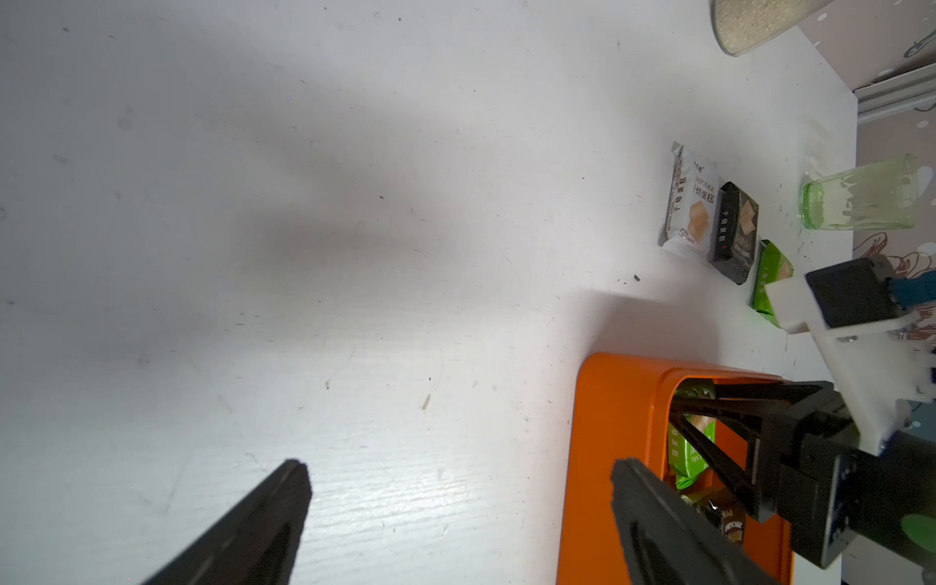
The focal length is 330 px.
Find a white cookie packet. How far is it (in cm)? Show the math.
Pixel: (693, 189)
Edge pixels: (686, 255), (697, 154)
Size in the image = √((697 - 686)² + (255 - 154)²) = 102 px
Real size ≈ 8.0 cm
Depth = focal length · real size / size in the image = 330 · 8.0 / 102 = 25.9 cm
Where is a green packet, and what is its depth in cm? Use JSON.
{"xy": [687, 464], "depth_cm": 23.4}
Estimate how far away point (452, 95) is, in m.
0.182
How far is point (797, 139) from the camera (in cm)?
40.3
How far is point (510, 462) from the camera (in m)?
0.199
